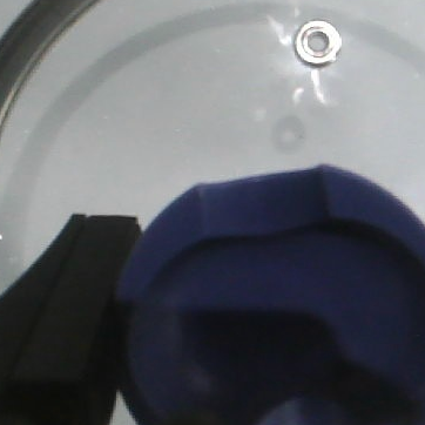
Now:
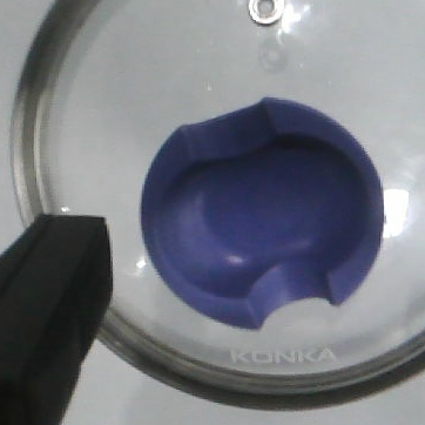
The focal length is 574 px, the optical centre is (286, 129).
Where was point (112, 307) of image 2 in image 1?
hidden
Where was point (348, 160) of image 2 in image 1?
moved
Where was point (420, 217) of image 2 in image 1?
out of view
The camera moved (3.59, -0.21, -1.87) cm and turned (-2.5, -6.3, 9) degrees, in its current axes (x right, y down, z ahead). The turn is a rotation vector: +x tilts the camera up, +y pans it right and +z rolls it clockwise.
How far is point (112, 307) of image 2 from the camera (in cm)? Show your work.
Same point in image 1: hidden, so can't triangulate
Depth ≈ 20.6 cm
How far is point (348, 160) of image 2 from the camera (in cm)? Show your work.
Same point in image 1: it moved, so can't triangulate
Depth ≈ 14.2 cm
